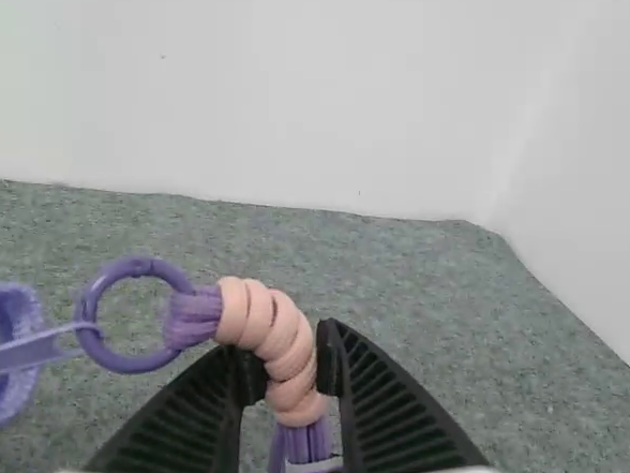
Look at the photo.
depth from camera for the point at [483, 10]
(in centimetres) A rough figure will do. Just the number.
51
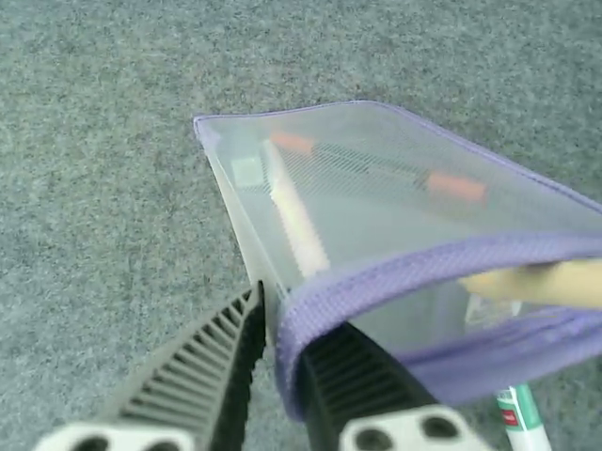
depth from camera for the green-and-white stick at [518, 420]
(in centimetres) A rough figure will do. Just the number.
24
